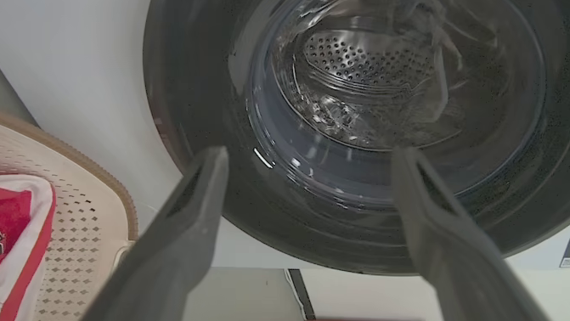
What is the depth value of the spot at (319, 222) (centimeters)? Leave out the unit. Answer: 54
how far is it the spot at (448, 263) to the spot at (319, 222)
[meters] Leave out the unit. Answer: 0.47
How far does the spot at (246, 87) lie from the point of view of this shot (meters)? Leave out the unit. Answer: 0.45
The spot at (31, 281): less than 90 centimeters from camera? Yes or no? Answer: yes
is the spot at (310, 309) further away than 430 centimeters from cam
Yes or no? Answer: no
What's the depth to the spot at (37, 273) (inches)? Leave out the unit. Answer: 20
